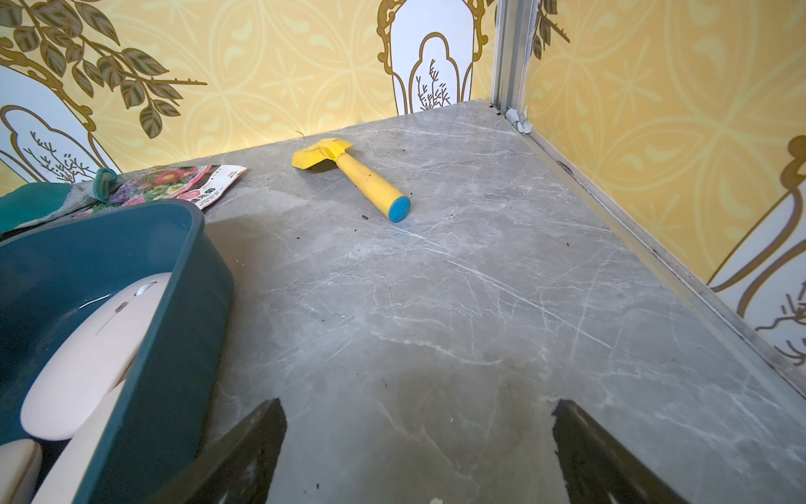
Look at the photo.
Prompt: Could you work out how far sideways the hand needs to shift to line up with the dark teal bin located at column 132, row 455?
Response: Roughly 109mm to the left.

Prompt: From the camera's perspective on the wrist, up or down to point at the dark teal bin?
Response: Should be down.

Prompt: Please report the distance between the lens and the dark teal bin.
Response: It's about 112mm away.

